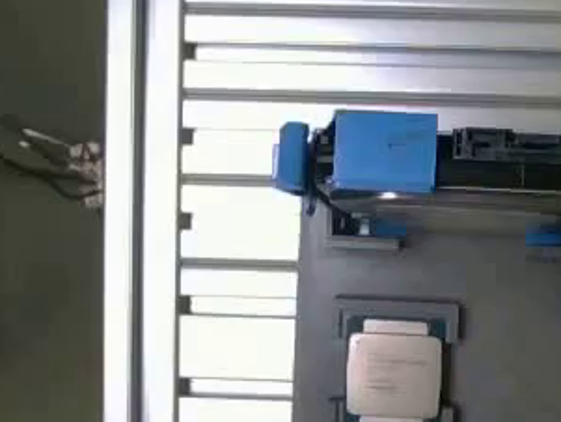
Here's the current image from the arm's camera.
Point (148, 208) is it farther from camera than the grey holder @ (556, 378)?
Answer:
yes
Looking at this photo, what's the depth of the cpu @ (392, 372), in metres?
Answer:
~0.320 m
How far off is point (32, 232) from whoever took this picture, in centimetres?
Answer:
~125.1 cm
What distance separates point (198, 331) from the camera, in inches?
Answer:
~14.2 in
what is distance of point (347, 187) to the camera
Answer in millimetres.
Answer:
~187 mm
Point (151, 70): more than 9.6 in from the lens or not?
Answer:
yes
